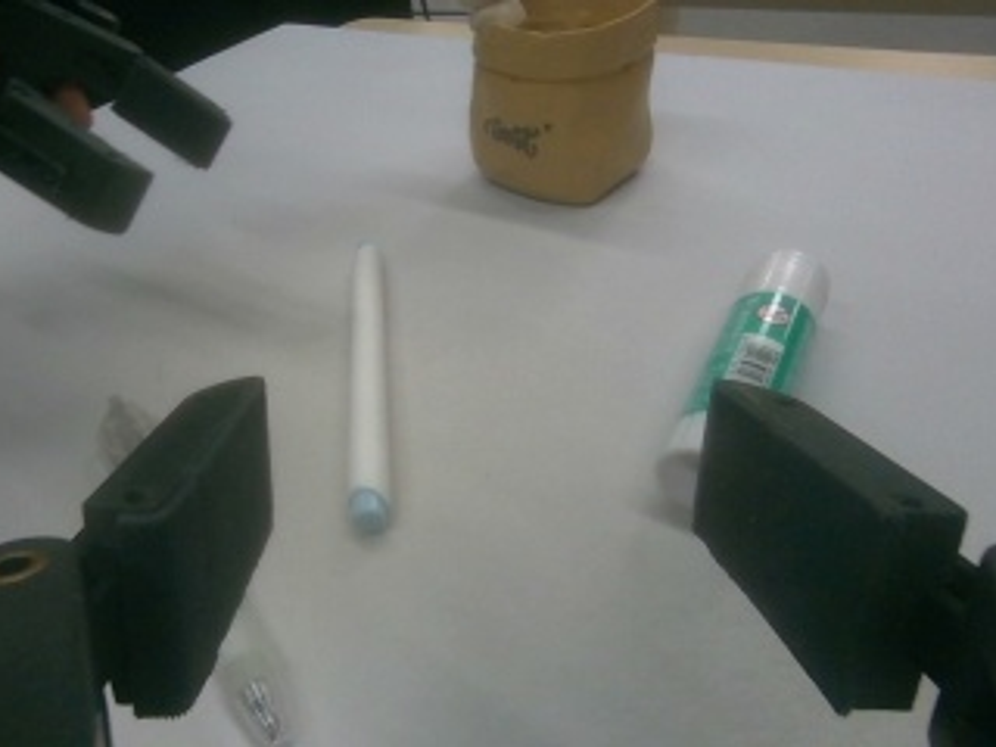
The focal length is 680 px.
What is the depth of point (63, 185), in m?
0.19
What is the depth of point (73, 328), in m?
0.30
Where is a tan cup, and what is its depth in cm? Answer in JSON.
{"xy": [561, 66], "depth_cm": 26.9}
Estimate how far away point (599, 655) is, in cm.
16.0
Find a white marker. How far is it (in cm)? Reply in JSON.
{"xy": [371, 446], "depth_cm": 20.6}
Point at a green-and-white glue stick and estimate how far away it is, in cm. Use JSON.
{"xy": [761, 350], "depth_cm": 18.9}
